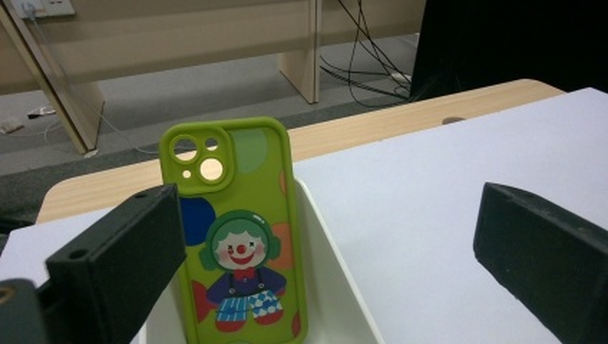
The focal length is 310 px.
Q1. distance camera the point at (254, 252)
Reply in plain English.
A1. From the lens, the point at (254, 252) is about 0.19 m away.

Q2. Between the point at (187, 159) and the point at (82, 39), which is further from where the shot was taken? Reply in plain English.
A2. Between the point at (82, 39) and the point at (187, 159), the greater distance from the camera belongs to the point at (82, 39).

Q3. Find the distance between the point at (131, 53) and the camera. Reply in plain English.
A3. The camera's distance to the point at (131, 53) comes out to 1.34 m.

